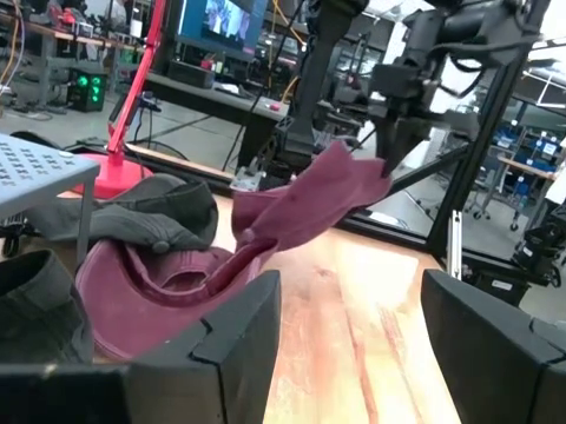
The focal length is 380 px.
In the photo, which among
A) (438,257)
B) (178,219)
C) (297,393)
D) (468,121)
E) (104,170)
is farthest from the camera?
(438,257)

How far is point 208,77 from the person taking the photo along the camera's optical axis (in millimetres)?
1216

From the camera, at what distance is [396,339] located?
442 mm

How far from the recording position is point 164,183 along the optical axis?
20.97 inches

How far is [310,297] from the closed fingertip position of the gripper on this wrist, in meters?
0.385

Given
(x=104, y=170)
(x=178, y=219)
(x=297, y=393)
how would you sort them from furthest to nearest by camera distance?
(x=104, y=170) → (x=178, y=219) → (x=297, y=393)

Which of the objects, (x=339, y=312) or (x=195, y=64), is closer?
(x=339, y=312)

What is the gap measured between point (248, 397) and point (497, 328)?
49 mm

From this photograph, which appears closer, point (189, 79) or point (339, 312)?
point (339, 312)

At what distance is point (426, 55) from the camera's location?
1.415 feet

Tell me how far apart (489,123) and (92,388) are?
80.6cm

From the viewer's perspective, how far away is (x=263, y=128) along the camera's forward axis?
112.4 centimetres

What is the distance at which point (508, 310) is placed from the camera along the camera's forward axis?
0.074 m

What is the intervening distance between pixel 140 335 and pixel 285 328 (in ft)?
0.496

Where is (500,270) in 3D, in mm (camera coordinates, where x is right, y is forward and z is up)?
(479, 798, -129)

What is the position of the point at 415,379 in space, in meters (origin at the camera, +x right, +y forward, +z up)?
(0.137, 0.380, -0.173)

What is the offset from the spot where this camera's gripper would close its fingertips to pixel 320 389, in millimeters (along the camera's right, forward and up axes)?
(14, 228, -138)

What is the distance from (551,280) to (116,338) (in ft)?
2.944

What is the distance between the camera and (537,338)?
2.44 inches

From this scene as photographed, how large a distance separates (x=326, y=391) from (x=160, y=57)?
113.3 cm

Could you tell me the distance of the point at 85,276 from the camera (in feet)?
1.066

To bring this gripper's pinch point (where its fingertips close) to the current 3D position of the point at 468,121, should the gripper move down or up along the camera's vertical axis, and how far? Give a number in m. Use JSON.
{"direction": "up", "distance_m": 0.121}

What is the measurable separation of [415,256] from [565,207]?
0.355 metres

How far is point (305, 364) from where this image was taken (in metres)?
0.362

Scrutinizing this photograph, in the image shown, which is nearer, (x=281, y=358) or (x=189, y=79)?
(x=281, y=358)

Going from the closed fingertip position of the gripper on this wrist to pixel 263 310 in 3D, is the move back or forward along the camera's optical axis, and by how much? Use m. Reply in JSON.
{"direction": "back", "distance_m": 0.025}

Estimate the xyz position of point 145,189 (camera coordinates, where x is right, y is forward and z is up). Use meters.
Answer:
(-0.183, 0.530, 0.031)
